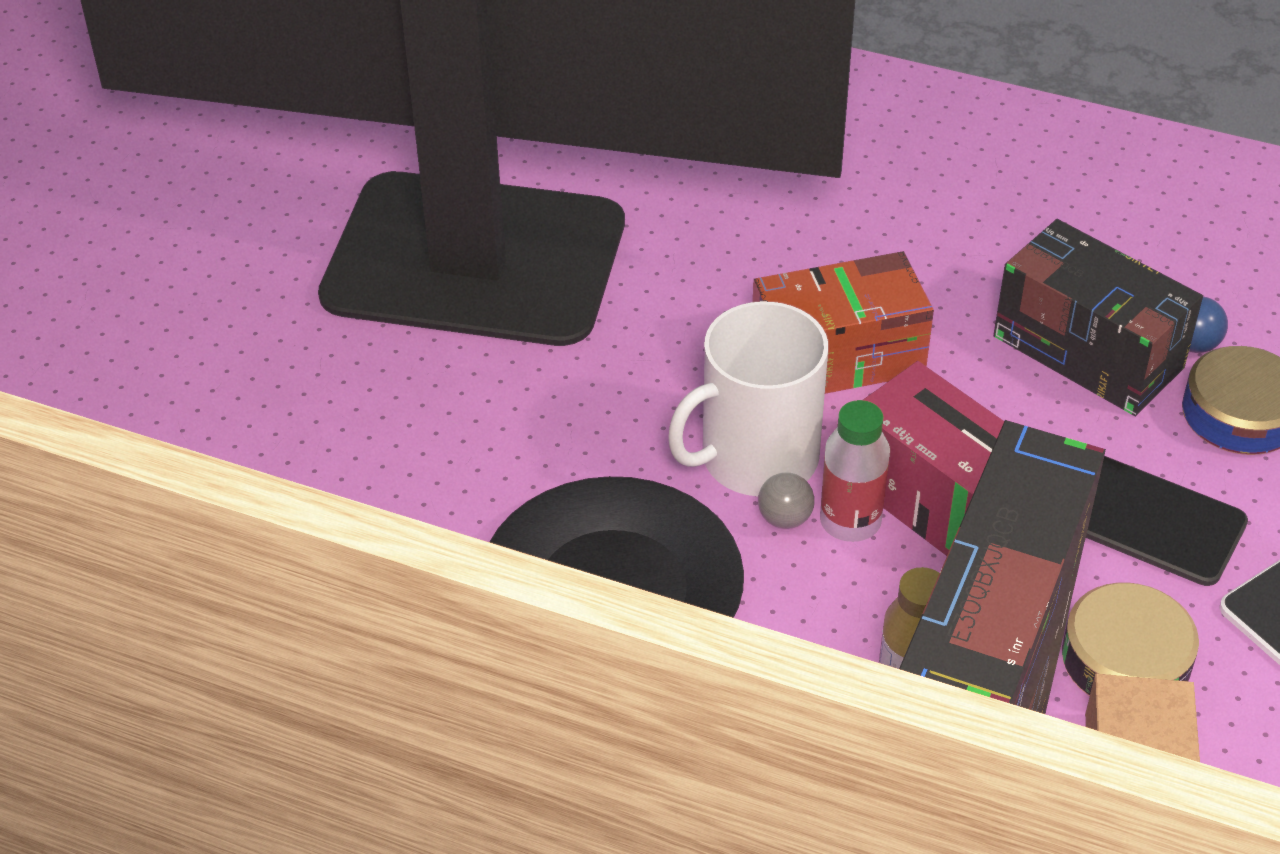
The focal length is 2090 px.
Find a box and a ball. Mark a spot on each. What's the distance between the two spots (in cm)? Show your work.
Box: pixel (860, 315), depth ≈ 152.1 cm
Ball: pixel (786, 500), depth ≈ 144.5 cm
Difference in the image plane ≈ 14.5 cm
Depth difference = 152.1 − 144.5 = 7.6 cm
Straight-line distance = √(difference in the image plane² + depth difference²) = √(14.5² + 7.6²) = 16.4 cm
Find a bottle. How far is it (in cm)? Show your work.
Location: (855, 473)
Opposite edges: (824, 468), (886, 473)
Size in the image = √((886 − 824)² + (473 − 468)²) = 62 px
True size ≈ 4.2 cm
Depth = focal length × true size / size in the image = 2090 × 4.2 / 62 = 141.6 cm
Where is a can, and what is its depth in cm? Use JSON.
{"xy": [1235, 399], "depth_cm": 150.7}
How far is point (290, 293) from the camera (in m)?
1.643
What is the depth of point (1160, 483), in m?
1.488
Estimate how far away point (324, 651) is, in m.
0.794
